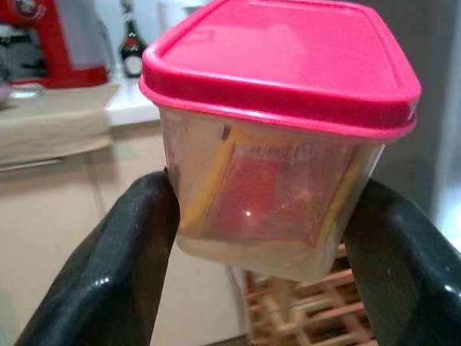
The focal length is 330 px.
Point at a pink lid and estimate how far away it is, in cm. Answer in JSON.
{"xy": [277, 121], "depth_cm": 6.6}
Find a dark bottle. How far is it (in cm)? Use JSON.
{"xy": [133, 39], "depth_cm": 99.8}
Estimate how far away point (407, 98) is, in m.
0.063
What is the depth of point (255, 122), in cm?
6.8
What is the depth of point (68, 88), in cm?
89.7
